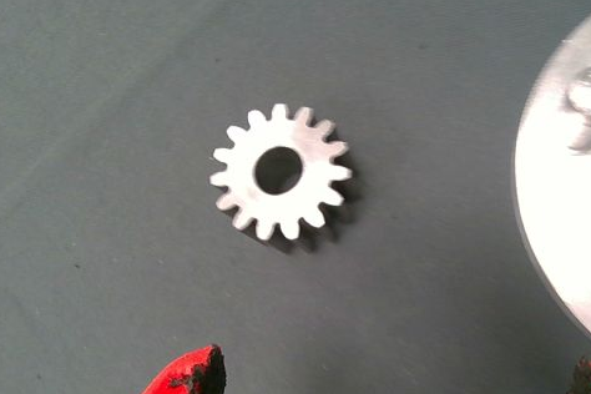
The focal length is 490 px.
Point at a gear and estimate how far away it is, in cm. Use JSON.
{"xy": [293, 206], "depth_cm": 13.8}
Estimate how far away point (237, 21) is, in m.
0.176
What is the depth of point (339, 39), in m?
0.169
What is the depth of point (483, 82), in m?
0.158
